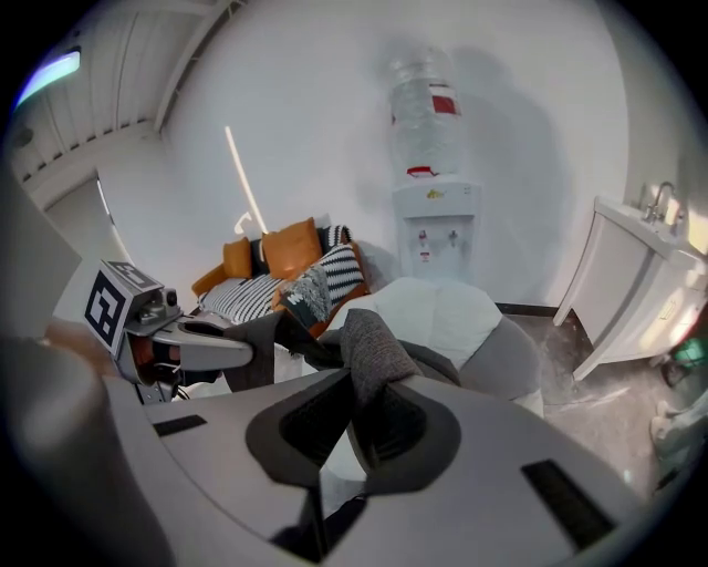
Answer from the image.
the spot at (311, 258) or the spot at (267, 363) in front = spot at (267, 363)
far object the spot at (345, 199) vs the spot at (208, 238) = spot at (208, 238)
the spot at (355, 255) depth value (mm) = 1002
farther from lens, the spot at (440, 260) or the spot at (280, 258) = spot at (280, 258)
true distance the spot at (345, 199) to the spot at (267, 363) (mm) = 954
